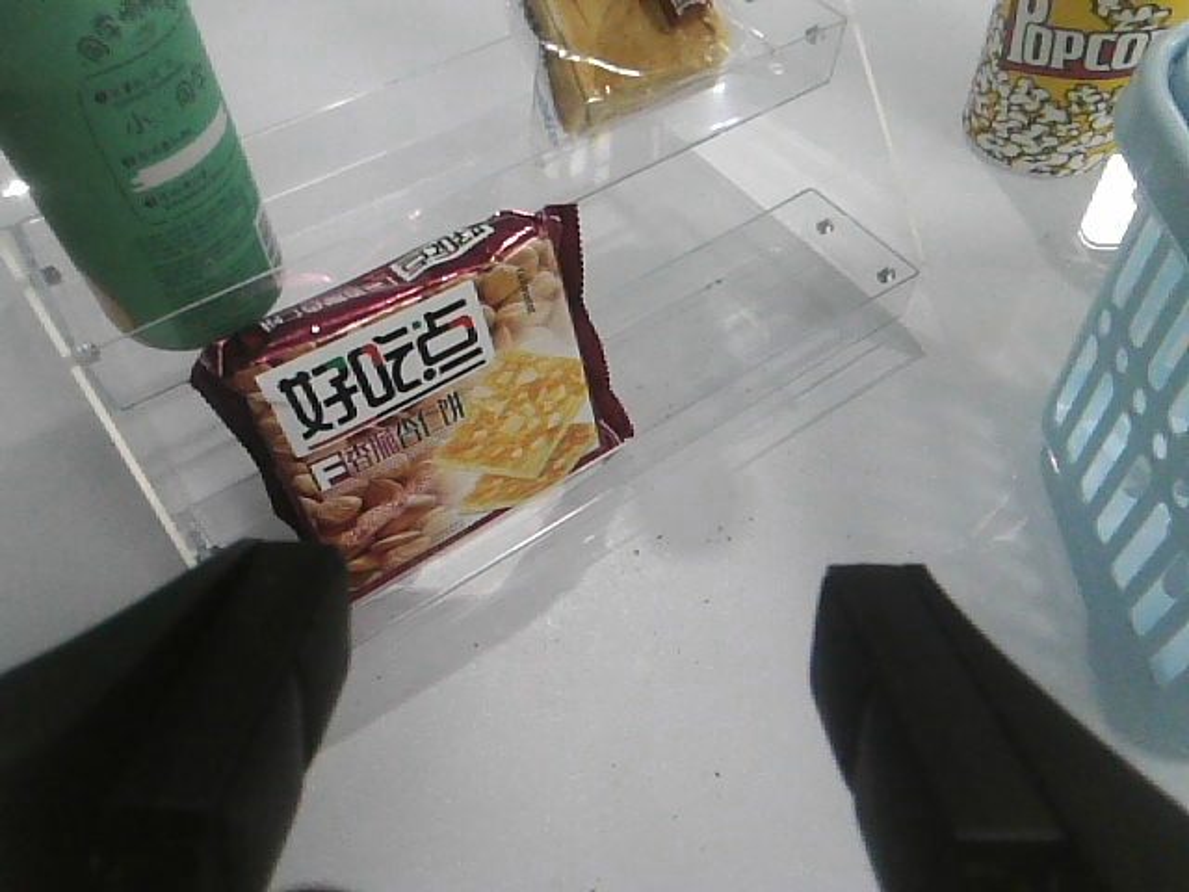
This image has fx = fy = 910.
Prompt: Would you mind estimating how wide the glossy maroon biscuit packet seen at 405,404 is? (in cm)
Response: 13.5 cm

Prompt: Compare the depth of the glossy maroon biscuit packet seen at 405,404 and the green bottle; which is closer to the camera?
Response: the green bottle

